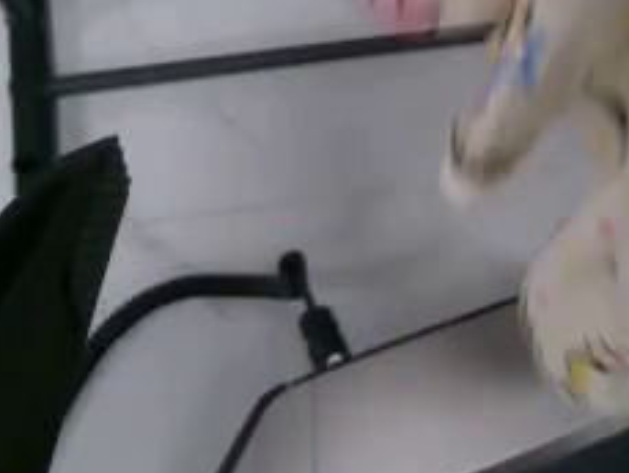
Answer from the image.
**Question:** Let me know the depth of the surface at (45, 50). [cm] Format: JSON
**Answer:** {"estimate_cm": 88.0}

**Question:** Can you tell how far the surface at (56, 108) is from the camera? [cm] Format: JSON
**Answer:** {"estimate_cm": 87.9}

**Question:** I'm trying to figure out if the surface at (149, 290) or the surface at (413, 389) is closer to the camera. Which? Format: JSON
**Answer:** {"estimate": "surface at (413, 389)"}

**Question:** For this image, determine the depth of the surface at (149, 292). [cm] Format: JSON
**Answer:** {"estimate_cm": 82.8}

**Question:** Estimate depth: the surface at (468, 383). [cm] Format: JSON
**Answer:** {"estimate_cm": 55.3}

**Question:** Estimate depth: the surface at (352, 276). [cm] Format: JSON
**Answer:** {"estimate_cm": 83.7}

